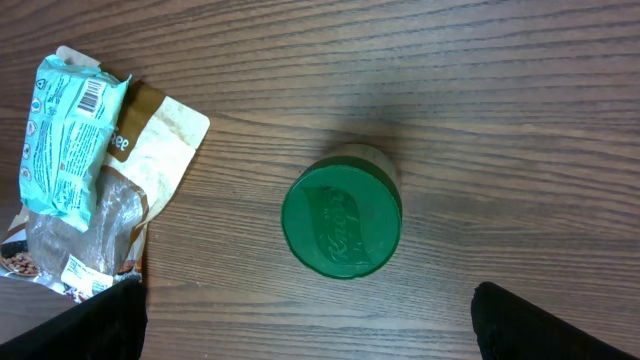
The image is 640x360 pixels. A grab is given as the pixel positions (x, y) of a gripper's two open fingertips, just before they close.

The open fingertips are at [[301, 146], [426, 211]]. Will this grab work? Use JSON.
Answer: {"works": true}

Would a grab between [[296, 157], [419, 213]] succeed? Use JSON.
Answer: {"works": true}

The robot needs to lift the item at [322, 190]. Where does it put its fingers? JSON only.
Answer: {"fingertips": [[284, 177], [413, 235]]}

